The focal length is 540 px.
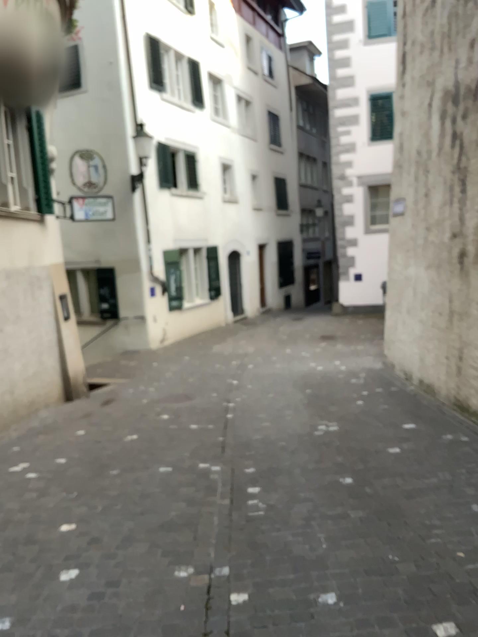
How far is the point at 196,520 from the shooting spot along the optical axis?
346cm

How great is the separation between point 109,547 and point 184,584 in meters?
0.65

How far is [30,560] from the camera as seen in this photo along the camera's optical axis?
2.99 m

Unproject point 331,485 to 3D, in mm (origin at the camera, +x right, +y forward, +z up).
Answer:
(676, 3891, -1261)

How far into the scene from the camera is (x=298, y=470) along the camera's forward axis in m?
4.28

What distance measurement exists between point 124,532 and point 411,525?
1.72 m

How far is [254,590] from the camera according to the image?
2576 millimetres

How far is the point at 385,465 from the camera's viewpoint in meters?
4.21

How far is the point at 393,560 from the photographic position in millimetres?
2738

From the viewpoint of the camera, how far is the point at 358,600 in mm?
2406

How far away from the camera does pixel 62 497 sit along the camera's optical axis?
3953mm

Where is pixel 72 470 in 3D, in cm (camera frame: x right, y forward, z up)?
(-142, 459, -136)

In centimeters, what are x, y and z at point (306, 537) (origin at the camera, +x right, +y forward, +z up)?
(39, 309, -130)

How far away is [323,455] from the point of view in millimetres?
4586
